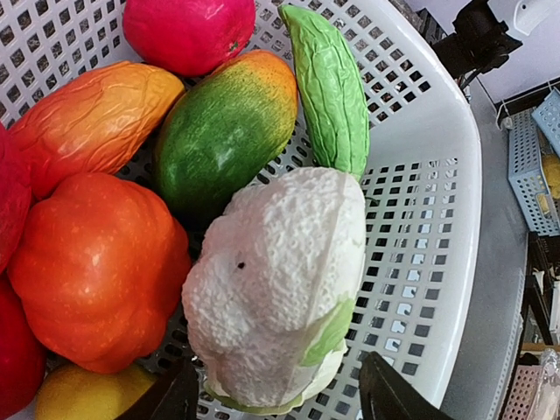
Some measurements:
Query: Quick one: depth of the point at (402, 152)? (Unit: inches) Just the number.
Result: 8.3
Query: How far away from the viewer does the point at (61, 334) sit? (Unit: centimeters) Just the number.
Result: 7.5
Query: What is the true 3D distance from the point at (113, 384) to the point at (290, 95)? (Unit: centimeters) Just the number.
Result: 16.8
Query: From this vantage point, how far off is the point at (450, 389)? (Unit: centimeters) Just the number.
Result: 28.4
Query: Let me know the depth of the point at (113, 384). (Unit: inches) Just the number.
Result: 3.7
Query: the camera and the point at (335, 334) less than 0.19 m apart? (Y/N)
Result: Y.
